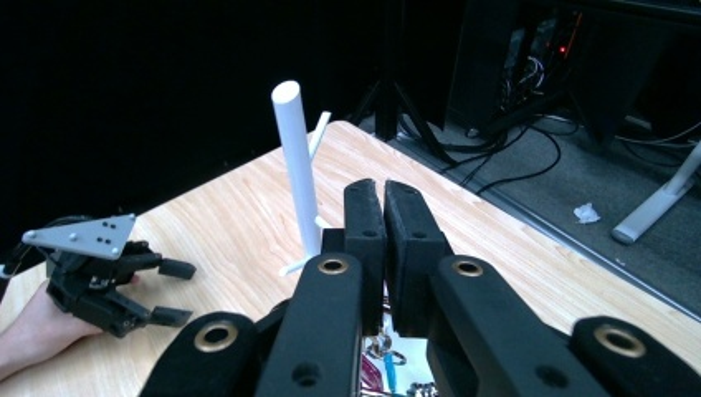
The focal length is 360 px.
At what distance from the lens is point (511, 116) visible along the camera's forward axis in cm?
166.5

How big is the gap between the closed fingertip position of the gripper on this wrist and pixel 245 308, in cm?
35.3

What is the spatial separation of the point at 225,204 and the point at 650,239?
4.732 feet

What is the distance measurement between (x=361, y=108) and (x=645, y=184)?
121.0 cm

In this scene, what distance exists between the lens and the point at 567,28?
1.645m

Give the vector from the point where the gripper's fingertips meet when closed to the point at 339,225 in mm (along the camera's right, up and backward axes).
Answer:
(-23, -32, -392)

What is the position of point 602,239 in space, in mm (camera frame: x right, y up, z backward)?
(902, -146, -1273)

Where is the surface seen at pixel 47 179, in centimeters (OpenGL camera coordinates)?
(-73.6, 4.5, -86.6)

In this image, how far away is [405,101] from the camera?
5.082 ft

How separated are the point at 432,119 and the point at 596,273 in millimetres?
1309

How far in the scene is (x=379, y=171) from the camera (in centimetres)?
58.7

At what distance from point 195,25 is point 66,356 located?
83.3 centimetres

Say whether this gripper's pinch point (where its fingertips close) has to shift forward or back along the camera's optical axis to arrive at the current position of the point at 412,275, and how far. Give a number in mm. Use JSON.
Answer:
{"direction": "back", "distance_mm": 33}

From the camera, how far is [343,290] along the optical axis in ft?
0.217

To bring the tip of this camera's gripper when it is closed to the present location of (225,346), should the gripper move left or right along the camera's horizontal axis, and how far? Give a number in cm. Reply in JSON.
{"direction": "left", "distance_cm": 2.8}

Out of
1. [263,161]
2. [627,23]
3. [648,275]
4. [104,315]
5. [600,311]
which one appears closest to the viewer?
[104,315]

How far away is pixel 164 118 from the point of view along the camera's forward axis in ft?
3.256

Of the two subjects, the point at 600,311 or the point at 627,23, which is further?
the point at 627,23

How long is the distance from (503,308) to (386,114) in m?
1.652

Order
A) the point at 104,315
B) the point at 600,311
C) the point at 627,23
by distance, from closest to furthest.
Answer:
1. the point at 104,315
2. the point at 600,311
3. the point at 627,23

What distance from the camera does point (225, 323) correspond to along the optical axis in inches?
2.38

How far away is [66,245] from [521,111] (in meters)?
1.789

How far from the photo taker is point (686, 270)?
1.159 meters

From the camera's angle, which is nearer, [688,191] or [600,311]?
[600,311]

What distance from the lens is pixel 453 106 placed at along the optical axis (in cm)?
168.7

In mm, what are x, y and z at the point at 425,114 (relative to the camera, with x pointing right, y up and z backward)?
(349, 383, -1654)

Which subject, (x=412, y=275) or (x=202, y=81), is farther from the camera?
(x=202, y=81)
